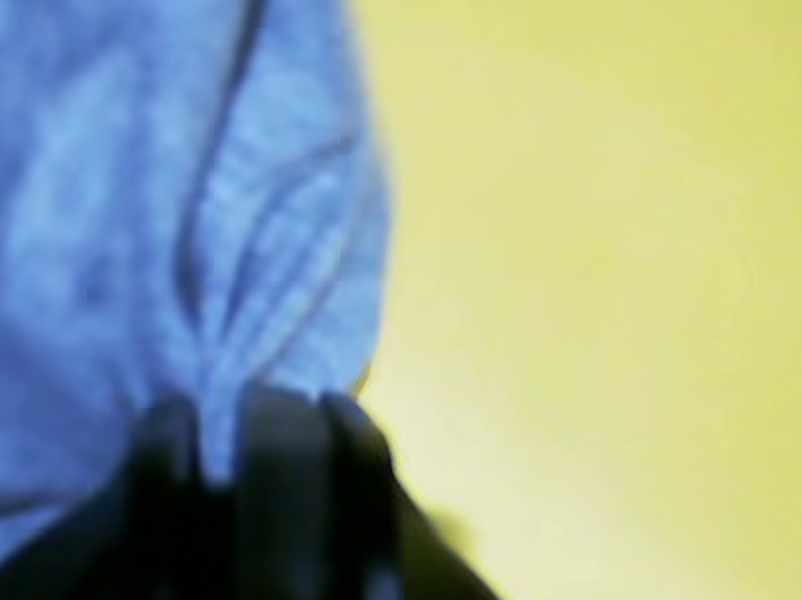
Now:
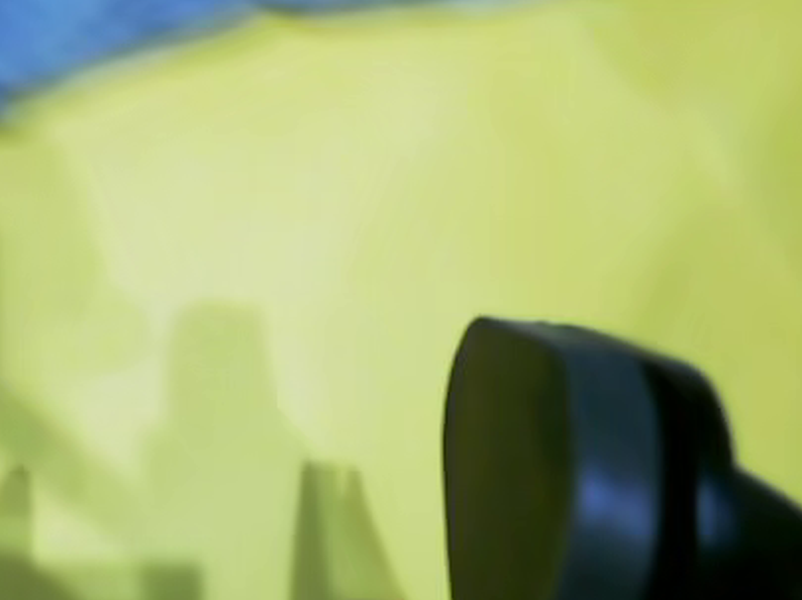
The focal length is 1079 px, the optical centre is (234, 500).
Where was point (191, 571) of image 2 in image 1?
out of view
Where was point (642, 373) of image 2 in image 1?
on the gripper
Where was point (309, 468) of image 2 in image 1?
out of view
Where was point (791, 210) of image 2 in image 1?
out of view
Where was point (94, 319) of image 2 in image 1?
out of view
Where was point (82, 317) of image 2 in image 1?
out of view
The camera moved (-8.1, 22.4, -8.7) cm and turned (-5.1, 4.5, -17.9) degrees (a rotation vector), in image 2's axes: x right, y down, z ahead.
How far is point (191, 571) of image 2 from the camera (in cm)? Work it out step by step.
Match in image 1: out of view, so can't triangulate
Depth by eye ≈ 21.1 cm
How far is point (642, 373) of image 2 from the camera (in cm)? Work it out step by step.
Match in image 1: it moves with the camera, so can't triangulate
Depth by eye ≈ 8.3 cm
